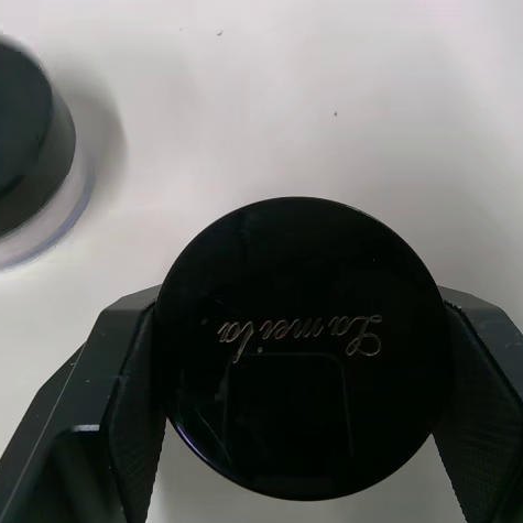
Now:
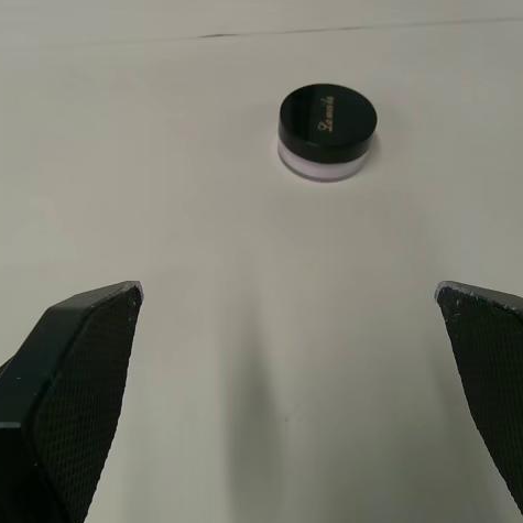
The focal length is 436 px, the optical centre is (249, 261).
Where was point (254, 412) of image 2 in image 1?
out of view
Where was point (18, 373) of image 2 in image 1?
on the gripper
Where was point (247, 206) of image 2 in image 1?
out of view
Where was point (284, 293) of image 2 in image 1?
out of view
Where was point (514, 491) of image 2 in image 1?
on the gripper
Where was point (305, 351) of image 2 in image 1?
out of view
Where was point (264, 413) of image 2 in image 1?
out of view
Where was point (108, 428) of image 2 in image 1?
on the gripper
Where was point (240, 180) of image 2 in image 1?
out of view
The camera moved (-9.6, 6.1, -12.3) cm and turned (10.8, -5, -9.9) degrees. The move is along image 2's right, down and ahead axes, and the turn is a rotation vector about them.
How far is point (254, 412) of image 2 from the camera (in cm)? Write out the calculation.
Match in image 1: out of view, so can't triangulate
Depth ≈ 17.1 cm
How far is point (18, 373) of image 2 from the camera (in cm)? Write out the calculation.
Match in image 1: it moves with the camera, so can't triangulate
Depth ≈ 6.0 cm
